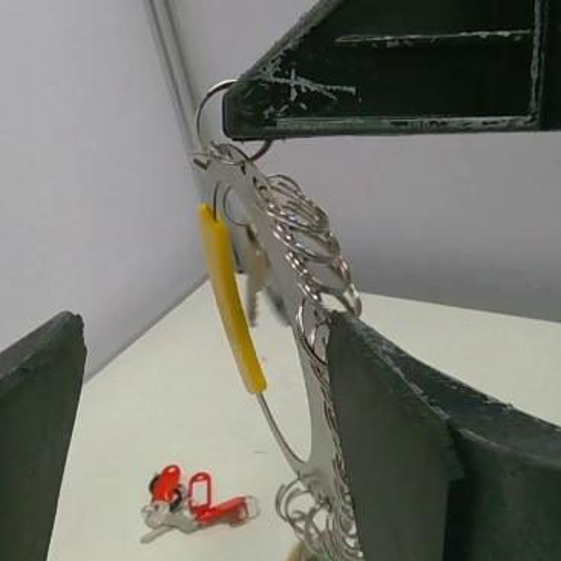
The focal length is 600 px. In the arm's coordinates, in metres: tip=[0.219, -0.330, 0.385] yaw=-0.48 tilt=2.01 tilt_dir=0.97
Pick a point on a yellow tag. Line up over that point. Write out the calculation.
Yellow tag: at (215, 236)
Where the gripper would land: below the image
Error right in the image ≈ 0.004 m
Error up in the image ≈ 0.040 m
Image right, in the arm's axes = (cos(yaw), sin(yaw)) = (cos(-0.48), sin(-0.48)) = (0.887, -0.462)
Image up, in the arm's axes = (-sin(yaw), cos(yaw)) = (0.462, 0.887)
Move = error right × image right + error up × image up = 0.004 × (0.887, -0.462) + 0.040 × (0.462, 0.887) = (0.022, 0.034) m
Goal = tip + move = (0.219, -0.330) + (0.022, 0.034) = (0.241, -0.296) m
Length of the move = √(0.022² + 0.034²) = 0.040 m
Already lined up (within 0.02 m)? 0.040 ≥ 0.02, so no
